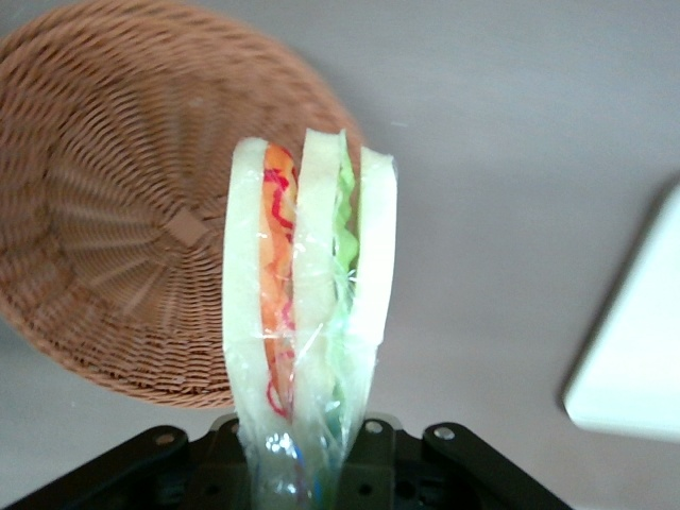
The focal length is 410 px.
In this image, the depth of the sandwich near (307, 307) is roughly 100 mm.
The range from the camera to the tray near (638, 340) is 385 mm.
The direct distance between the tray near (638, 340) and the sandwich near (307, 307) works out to 408 mm.
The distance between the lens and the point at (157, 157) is 301 mm.
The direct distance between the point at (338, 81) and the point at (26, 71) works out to 194 mm.
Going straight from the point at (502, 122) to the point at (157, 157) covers 256 mm.
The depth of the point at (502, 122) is 306 mm.
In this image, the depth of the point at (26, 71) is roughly 250 mm.
